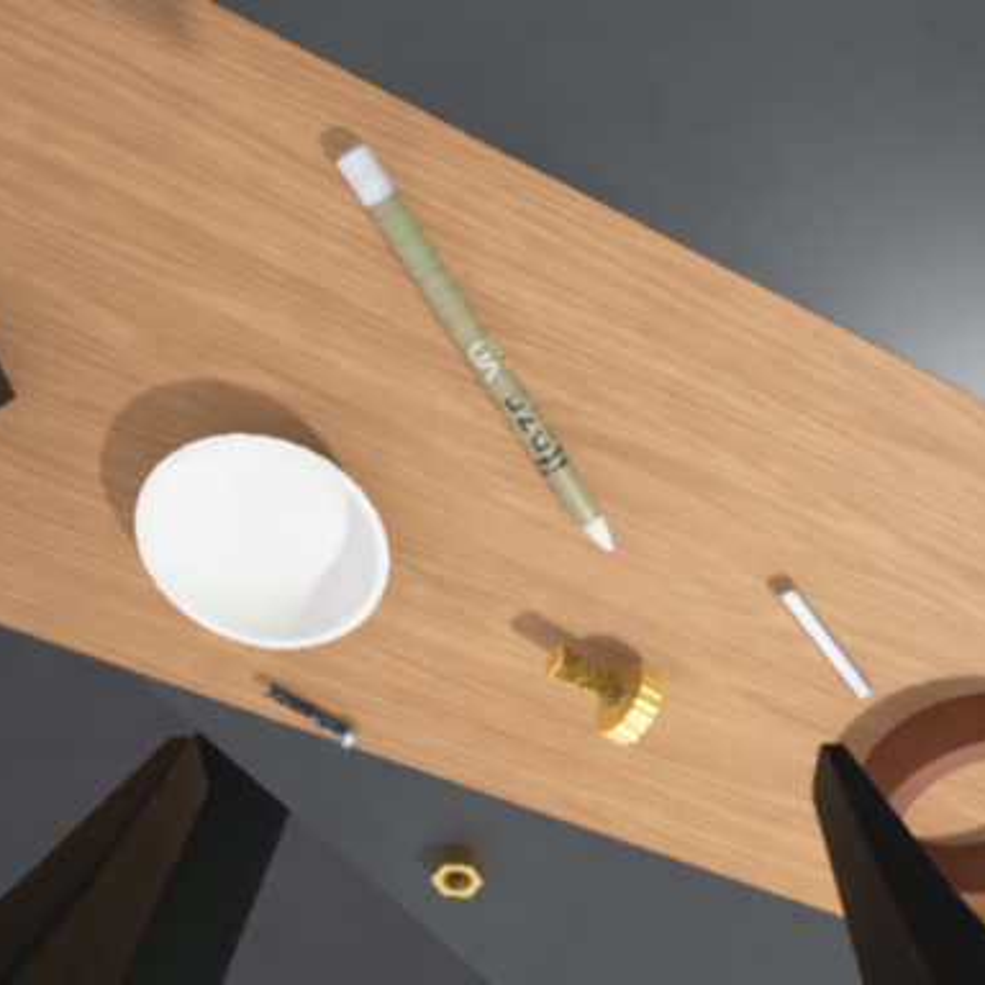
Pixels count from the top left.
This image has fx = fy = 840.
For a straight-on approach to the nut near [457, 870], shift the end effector 1.7 inches left and 8.5 inches down.
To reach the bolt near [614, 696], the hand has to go right.
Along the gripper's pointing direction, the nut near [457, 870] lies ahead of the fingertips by 6.1 inches.
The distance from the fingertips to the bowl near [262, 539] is 7.7 inches.
